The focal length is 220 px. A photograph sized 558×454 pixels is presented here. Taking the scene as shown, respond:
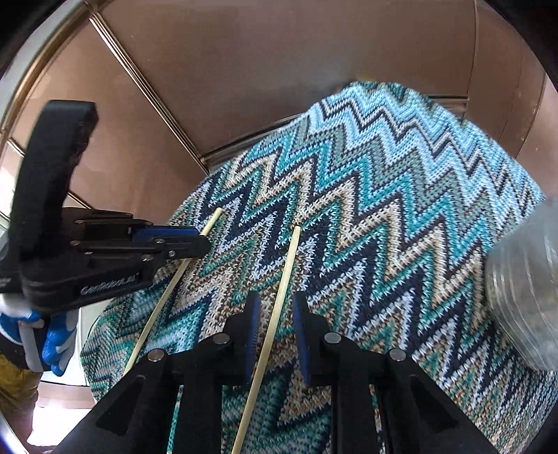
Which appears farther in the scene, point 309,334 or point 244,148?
point 244,148

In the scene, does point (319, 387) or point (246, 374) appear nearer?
point (246, 374)

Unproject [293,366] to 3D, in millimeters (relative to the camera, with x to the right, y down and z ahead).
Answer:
(11, 76, 117)

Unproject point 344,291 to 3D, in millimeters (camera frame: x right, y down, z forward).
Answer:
(43, 31, 129)

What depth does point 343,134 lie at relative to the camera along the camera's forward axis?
0.610ft

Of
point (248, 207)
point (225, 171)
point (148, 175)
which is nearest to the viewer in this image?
point (248, 207)

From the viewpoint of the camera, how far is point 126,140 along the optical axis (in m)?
0.23

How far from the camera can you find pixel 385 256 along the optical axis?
0.13m

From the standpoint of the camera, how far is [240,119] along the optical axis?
0.27 metres

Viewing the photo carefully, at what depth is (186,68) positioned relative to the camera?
17.7 cm

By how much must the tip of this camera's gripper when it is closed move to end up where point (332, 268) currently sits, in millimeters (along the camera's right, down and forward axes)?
(36, -20, 8)

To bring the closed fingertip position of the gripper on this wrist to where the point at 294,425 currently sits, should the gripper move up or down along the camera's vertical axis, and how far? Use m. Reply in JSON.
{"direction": "down", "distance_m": 0.078}

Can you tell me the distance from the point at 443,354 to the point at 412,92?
0.926 ft

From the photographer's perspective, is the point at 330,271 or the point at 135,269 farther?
the point at 330,271

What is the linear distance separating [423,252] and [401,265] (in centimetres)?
2.1

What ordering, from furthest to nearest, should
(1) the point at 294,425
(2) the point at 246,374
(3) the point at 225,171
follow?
(3) the point at 225,171
(1) the point at 294,425
(2) the point at 246,374

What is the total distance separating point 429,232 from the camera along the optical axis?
12.6cm

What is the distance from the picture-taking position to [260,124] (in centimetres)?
28.2

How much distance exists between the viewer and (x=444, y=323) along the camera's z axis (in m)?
0.10

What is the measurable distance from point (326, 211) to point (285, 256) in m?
0.05

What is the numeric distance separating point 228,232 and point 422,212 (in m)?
0.15

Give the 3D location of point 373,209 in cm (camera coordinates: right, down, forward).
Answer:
(7.2, -2.5, 14.6)

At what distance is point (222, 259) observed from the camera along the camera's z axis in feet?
0.53

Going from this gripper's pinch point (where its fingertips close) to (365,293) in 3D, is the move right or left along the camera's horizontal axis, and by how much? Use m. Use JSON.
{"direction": "right", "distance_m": 0.055}

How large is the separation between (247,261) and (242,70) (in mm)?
233

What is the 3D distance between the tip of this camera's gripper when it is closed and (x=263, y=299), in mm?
15

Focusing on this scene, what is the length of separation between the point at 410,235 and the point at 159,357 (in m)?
0.16
